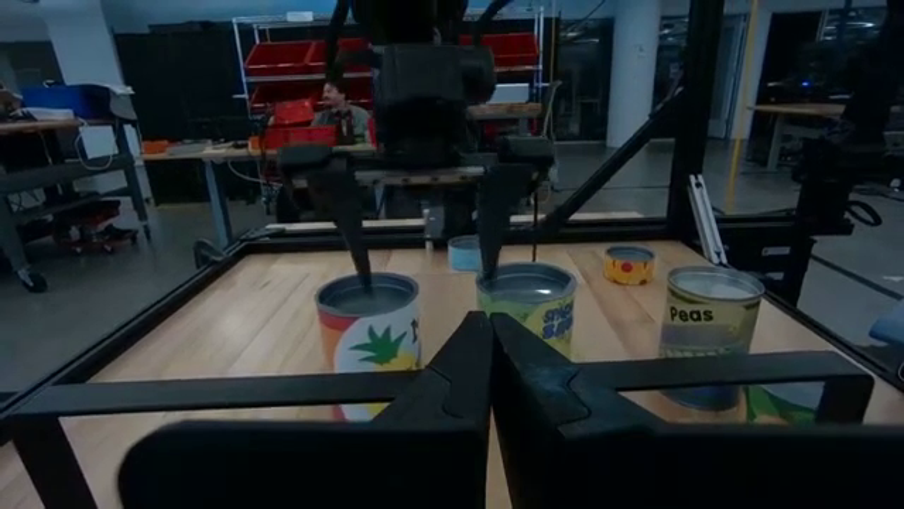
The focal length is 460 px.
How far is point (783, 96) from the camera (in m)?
4.628
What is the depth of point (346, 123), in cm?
336.8
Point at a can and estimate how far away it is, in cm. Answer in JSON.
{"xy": [369, 320], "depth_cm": 27.5}
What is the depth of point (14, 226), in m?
3.258
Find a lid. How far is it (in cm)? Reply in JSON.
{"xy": [716, 283], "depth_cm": 36.1}
